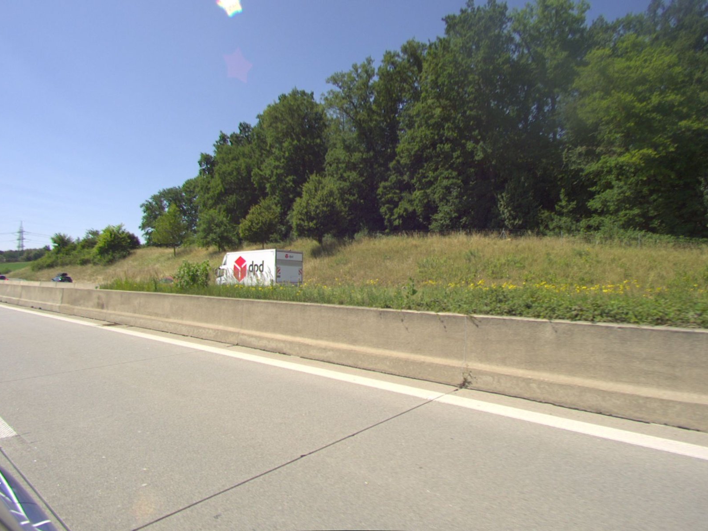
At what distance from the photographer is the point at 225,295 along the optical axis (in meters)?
10.1

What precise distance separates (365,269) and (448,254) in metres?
7.92

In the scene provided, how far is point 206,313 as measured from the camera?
9.87m

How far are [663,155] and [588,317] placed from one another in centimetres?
4374

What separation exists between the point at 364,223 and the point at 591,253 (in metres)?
36.4

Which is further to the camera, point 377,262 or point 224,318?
point 377,262

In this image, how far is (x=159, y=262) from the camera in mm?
77986

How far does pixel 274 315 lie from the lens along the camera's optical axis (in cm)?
826

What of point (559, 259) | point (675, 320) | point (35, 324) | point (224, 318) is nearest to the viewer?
point (675, 320)

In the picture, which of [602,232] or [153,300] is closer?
[153,300]

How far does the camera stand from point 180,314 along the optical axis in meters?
10.6

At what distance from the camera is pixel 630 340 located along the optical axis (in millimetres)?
4511

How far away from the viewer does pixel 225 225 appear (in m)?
69.9

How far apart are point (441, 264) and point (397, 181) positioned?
83.5ft

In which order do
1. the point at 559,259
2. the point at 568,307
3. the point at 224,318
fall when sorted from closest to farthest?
the point at 568,307
the point at 224,318
the point at 559,259

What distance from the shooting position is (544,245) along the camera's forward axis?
3439 centimetres

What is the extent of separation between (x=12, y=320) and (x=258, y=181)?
2401 inches

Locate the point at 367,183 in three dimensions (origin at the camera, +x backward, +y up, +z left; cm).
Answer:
(-6288, 1133, -187)

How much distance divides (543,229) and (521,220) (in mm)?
2309

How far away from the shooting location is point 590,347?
4.71 m

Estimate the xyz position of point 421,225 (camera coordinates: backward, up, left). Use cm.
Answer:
(-5584, 494, -847)

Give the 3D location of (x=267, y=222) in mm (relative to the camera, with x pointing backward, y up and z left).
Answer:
(-59043, 5611, 11477)
